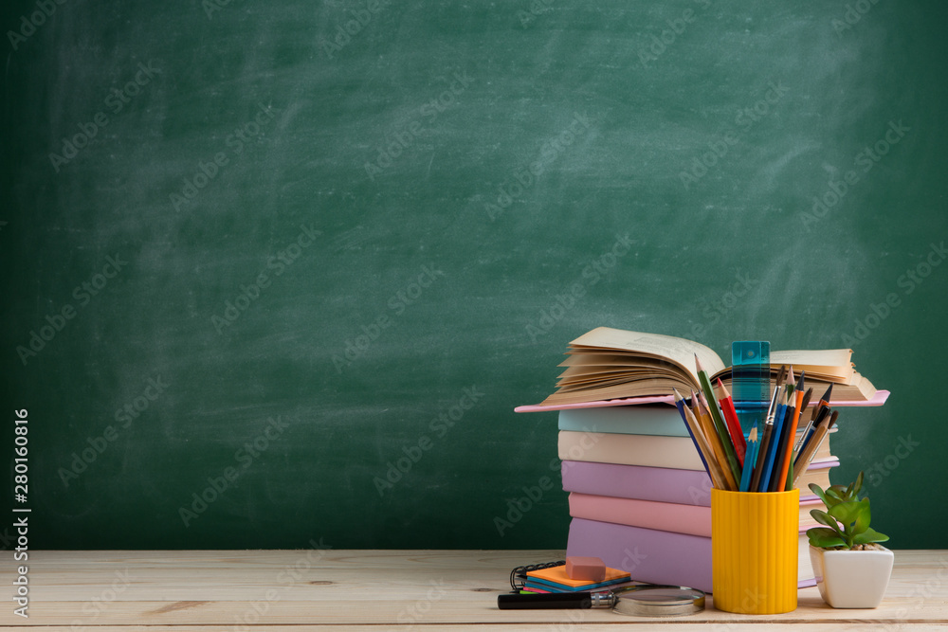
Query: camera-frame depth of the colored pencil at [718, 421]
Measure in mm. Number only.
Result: 921
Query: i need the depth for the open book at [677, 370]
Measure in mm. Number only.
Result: 986
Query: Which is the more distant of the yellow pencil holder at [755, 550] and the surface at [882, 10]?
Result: surface at [882, 10]
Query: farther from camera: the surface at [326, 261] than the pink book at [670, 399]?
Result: yes
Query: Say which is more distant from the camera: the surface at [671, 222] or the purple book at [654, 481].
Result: surface at [671, 222]
